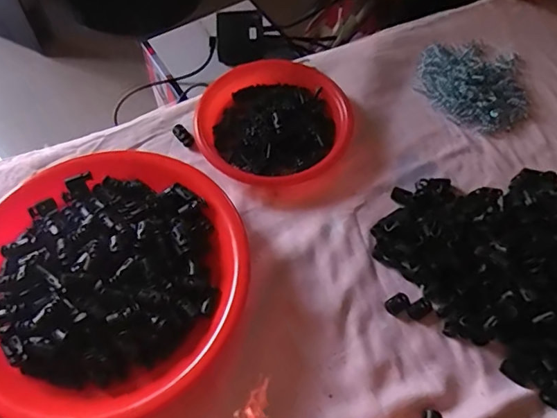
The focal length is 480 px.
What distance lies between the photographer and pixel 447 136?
20.93 inches

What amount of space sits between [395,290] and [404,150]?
15.5 cm

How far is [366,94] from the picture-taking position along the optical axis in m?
0.548

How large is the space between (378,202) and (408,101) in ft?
0.453

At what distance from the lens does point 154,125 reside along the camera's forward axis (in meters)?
0.527

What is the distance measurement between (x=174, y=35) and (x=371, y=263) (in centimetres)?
56.3

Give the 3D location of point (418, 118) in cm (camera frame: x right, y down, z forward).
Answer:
(15.1, -9.8, 54.3)

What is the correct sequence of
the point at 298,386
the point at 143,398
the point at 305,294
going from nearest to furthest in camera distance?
the point at 143,398, the point at 298,386, the point at 305,294

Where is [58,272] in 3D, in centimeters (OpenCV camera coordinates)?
(-18.5, 5.3, 38.7)

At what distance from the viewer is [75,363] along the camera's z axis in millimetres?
365

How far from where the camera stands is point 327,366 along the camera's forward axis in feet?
1.330

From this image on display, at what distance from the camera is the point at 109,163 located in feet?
1.539

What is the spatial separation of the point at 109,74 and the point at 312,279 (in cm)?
128.6

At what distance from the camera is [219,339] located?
1.235 feet

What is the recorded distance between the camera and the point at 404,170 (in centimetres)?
50.7

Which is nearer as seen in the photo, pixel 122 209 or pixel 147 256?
pixel 147 256

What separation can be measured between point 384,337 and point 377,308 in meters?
0.026

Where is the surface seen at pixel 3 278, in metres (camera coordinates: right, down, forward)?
(-0.244, 0.062, 0.405)

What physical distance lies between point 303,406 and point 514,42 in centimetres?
49.4

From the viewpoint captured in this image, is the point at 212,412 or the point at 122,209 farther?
the point at 122,209

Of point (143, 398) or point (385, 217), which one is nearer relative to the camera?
point (143, 398)

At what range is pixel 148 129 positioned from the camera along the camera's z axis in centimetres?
52.6

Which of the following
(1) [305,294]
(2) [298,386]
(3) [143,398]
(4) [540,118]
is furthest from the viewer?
(4) [540,118]
